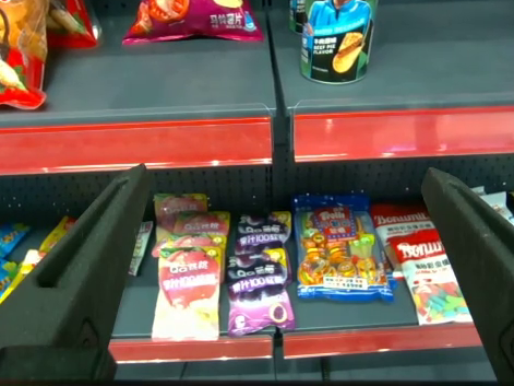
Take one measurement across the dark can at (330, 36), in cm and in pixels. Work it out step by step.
Real size: about 6.1 cm
Edge pixels: (302, 34), (370, 39)
Size in the image = sqrt((370 - 302)^2 + (39 - 34)^2) = 68 px
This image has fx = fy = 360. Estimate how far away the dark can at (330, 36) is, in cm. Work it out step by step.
Depth = focal length * real size / size in the image = 360 * 6.1 / 68 = 32.3 cm
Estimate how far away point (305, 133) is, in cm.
30.1
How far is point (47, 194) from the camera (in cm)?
72.9
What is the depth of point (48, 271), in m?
0.079
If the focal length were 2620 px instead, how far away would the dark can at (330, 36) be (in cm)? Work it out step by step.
Depth = focal length * real size / size in the image = 2620 * 6.1 / 68 = 235.0 cm
